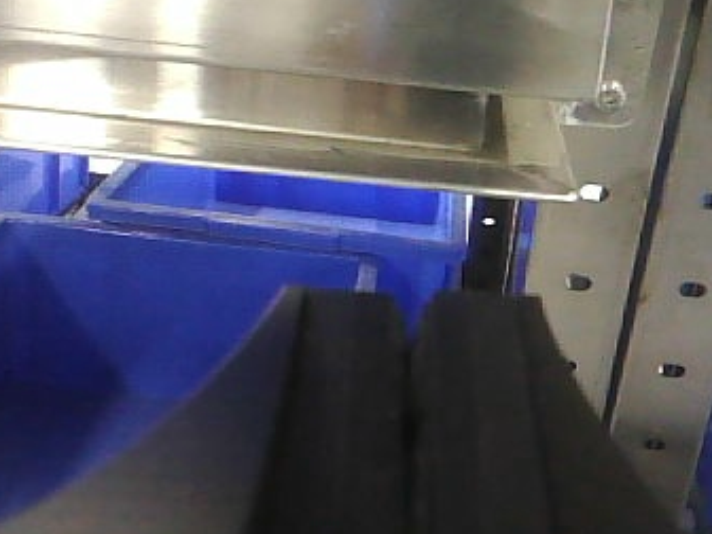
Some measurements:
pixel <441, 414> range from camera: 9.7 centimetres.
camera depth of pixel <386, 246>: 96.0 centimetres.
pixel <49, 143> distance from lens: 31.9 centimetres.
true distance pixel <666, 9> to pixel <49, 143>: 25.4 centimetres.
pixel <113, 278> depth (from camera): 98.0 centimetres.
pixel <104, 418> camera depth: 98.7 centimetres.
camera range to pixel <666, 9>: 42.2 centimetres.
